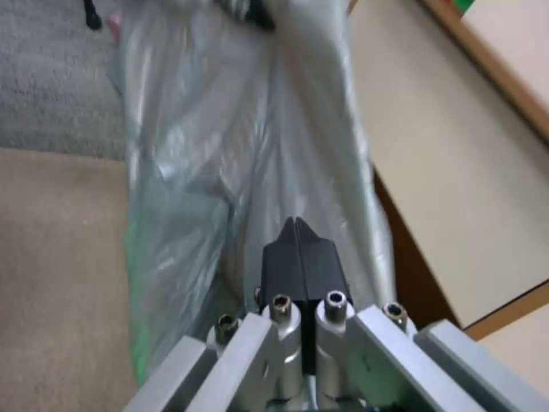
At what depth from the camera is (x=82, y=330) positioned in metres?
0.372

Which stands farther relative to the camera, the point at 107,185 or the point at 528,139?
the point at 107,185

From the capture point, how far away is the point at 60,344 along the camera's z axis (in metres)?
0.352

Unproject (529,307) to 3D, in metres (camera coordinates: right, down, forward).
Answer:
(0.271, 0.079, 0.295)

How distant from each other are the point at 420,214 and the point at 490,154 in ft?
0.313

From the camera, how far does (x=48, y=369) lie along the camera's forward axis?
33.6cm

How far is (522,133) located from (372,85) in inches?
7.65

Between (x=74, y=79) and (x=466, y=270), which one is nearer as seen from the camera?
(x=466, y=270)

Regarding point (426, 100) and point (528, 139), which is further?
point (426, 100)

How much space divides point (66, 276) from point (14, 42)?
35.6 centimetres

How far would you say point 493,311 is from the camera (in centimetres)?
32.0

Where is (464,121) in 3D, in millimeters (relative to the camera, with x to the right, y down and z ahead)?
(228, -79, 334)

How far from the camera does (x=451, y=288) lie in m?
0.351

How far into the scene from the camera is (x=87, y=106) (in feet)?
1.713

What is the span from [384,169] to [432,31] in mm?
147

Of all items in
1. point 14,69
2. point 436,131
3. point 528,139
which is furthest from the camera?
point 14,69

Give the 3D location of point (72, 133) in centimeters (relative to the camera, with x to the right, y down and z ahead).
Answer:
(-35.3, -9.8, 48.1)

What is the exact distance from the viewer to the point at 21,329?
337 millimetres

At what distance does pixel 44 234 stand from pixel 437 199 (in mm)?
544

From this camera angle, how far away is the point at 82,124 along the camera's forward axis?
1.641ft

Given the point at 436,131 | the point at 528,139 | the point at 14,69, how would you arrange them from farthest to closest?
the point at 14,69 > the point at 436,131 > the point at 528,139

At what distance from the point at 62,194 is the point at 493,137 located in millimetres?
593

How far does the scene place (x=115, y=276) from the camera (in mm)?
426
